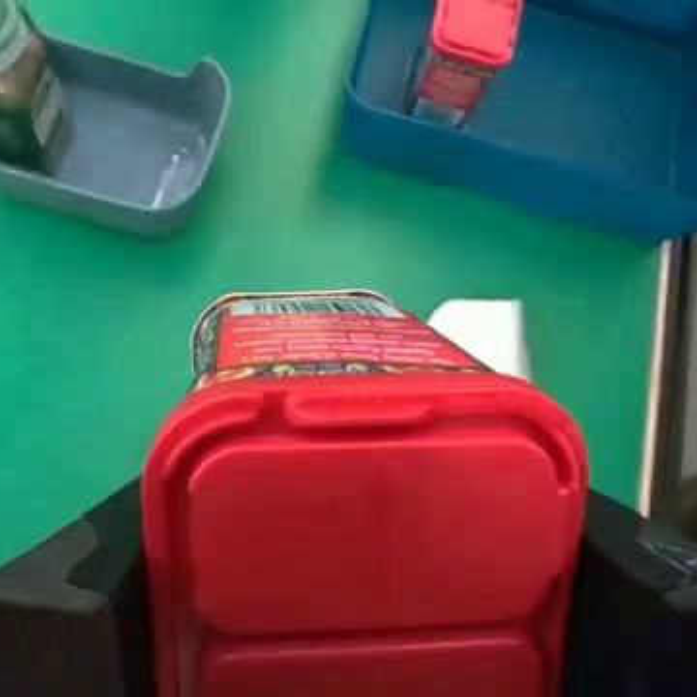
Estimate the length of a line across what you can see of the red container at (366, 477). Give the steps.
Actual size ≈ 4.4 cm
Opposite edges: (144, 493), (585, 493)
Size in the image = 585 - 144 = 441 px
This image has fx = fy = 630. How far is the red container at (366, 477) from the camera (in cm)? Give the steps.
Distance = focal length · actual size / size in the image = 630 · 4.4 / 441 = 6.3 cm
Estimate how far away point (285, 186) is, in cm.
40.9
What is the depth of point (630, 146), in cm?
44.3
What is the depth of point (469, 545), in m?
0.062
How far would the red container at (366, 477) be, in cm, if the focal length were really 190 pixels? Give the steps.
Distance = focal length · actual size / size in the image = 190 · 4.4 / 441 = 1.9 cm
